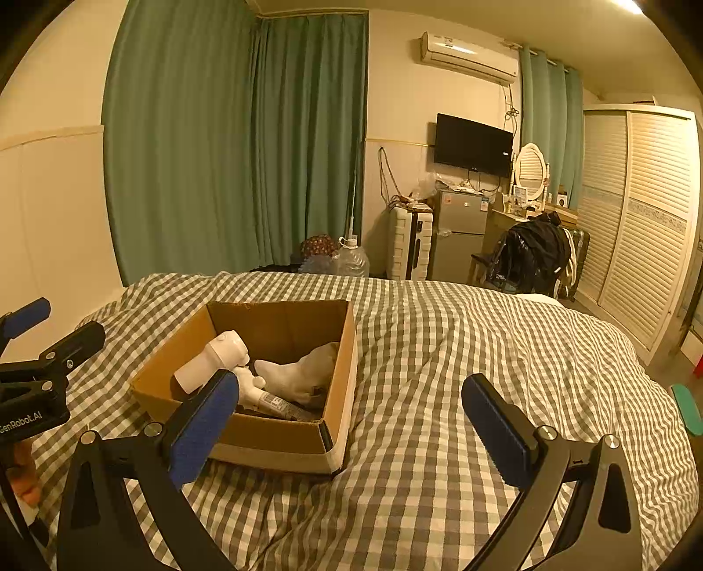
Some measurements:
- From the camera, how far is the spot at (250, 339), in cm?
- 37.8 centimeters
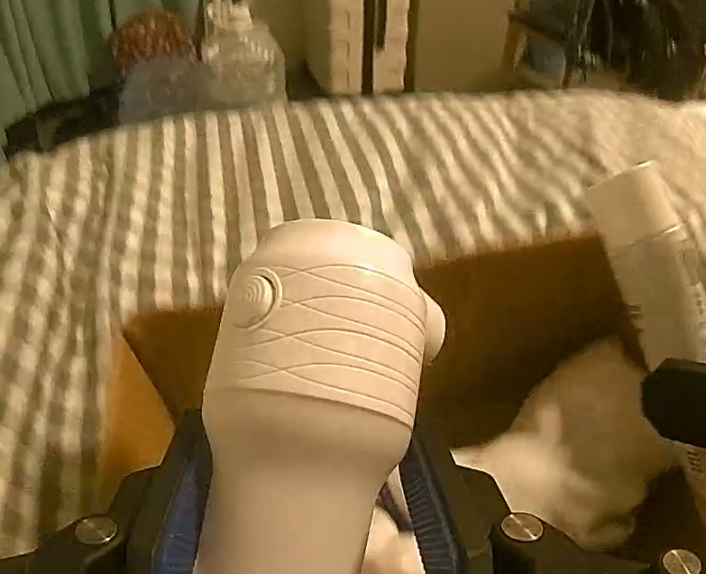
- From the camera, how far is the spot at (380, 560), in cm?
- 17.9 centimeters
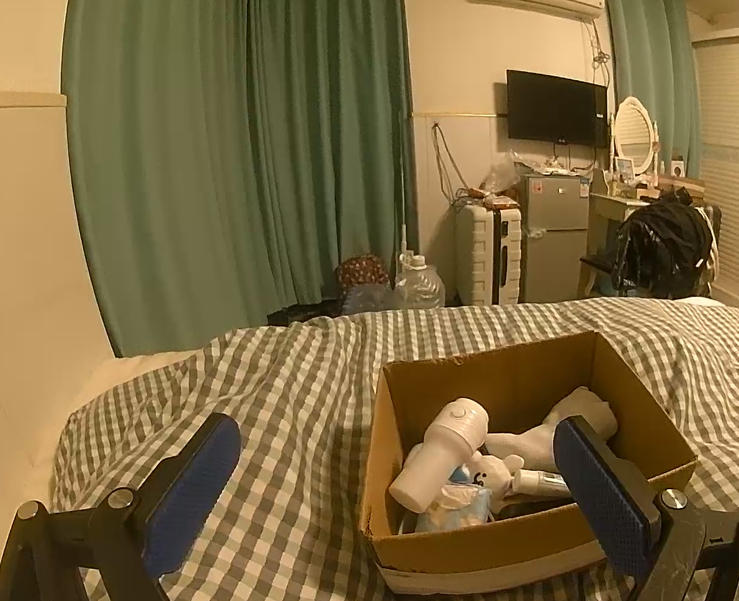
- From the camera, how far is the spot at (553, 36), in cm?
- 179.9 centimeters
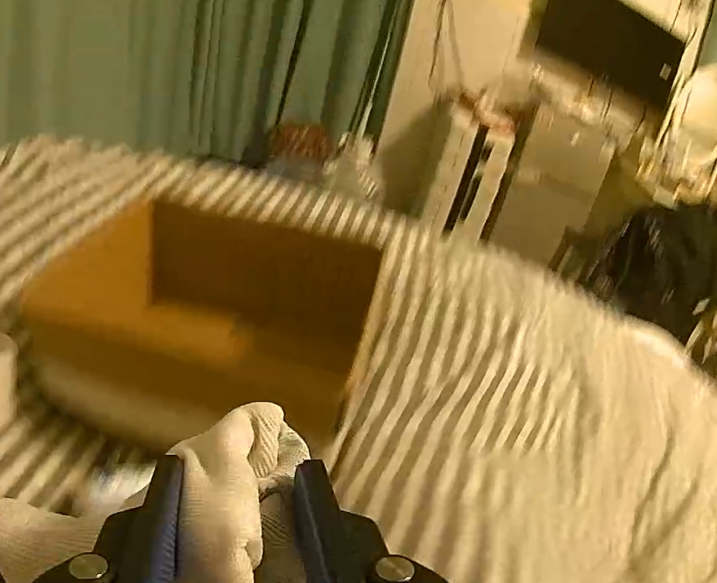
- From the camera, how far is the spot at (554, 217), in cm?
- 202.3 centimeters
